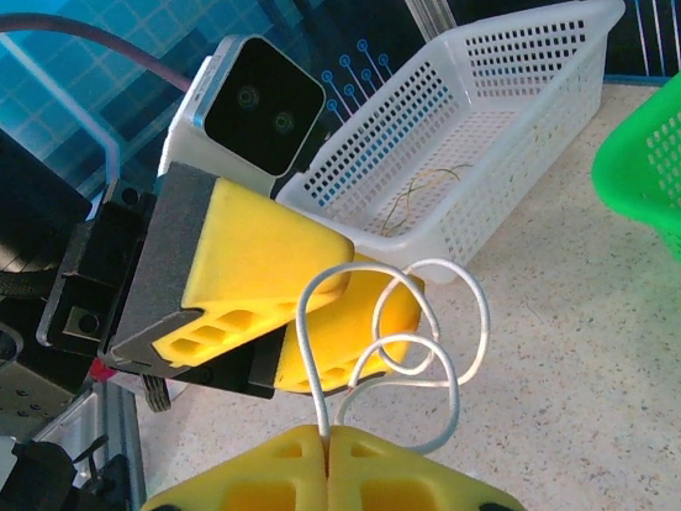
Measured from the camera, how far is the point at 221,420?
1.741 ft

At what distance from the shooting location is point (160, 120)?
26.28 inches

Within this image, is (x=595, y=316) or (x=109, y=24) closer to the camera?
(x=595, y=316)

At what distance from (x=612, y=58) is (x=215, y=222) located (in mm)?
625

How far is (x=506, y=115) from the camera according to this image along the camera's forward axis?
628 mm

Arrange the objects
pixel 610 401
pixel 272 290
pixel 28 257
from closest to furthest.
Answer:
pixel 272 290, pixel 28 257, pixel 610 401

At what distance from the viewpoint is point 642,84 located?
55.9 cm

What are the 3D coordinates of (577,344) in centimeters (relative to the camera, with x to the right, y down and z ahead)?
(18.1, 6.8, 37.1)

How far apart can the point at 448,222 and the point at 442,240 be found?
17 mm

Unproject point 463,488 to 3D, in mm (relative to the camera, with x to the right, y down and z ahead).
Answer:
(17, 33, 67)

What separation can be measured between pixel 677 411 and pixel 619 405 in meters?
0.032

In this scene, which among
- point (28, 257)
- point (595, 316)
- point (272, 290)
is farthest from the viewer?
point (595, 316)

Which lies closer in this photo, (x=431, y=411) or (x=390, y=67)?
(x=431, y=411)

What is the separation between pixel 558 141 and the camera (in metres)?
0.500

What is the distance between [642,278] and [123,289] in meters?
0.380

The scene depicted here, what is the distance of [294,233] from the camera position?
0.376 ft

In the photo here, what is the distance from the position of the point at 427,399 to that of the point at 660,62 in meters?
0.448

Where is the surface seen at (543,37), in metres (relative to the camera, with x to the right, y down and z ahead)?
(0.227, -0.244, 0.556)

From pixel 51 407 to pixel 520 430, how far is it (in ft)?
0.998

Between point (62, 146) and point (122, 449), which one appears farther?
point (62, 146)

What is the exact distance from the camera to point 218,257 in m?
0.112

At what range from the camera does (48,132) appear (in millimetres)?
616

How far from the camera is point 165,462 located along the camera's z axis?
533 mm
